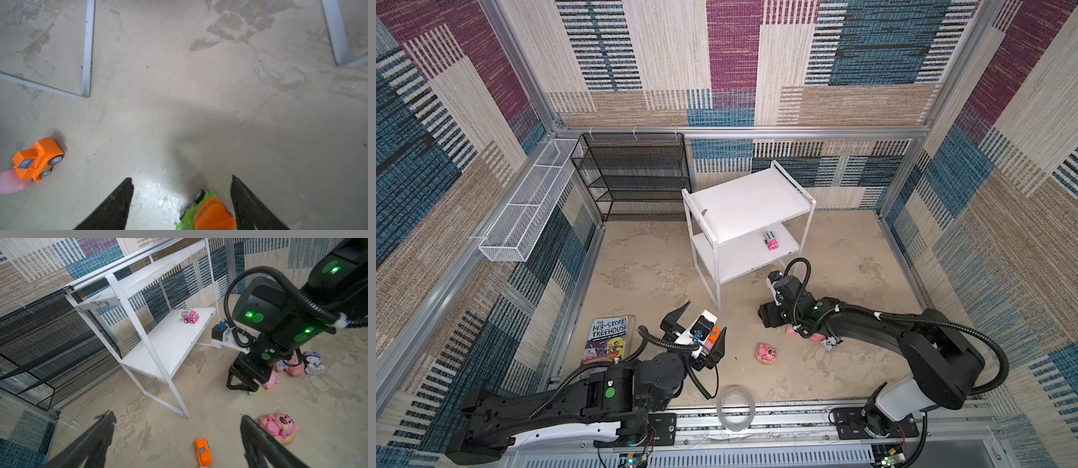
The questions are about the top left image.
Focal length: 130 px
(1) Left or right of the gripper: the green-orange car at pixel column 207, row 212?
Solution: Right
